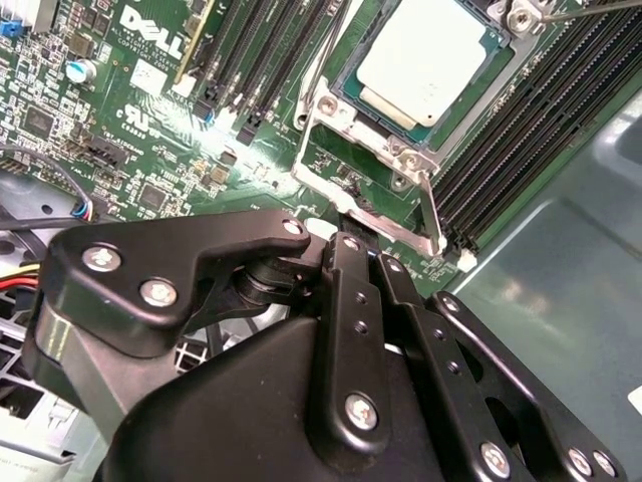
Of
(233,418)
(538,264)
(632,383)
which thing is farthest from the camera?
(538,264)

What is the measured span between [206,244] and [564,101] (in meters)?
0.17

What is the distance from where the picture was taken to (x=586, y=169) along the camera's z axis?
0.18 metres

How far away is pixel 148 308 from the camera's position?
0.216 feet

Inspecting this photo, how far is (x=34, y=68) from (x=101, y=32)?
3.6cm

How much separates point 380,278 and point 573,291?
9.4cm

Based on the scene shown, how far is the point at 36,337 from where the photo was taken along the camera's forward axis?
73 mm

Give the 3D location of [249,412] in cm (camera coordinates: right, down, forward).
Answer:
(-1.1, 2.7, 6.1)

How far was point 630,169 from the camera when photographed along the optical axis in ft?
0.54

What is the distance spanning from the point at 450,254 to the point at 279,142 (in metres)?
0.10

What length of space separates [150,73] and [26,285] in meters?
0.11

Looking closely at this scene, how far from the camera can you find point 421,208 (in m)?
0.20

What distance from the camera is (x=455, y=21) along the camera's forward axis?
156mm

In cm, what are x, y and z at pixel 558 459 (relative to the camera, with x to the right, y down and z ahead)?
(4.8, 4.5, 7.9)

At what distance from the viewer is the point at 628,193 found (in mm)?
159

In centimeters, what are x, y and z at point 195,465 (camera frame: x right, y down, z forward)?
(-1.6, 2.9, 5.1)

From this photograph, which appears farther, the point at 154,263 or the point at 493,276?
the point at 493,276

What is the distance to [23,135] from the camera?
18.4 centimetres

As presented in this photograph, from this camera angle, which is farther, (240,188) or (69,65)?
(240,188)

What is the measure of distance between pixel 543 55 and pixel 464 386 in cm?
15.4

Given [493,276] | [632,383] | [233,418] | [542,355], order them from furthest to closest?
[493,276]
[542,355]
[632,383]
[233,418]

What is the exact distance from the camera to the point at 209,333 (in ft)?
0.59
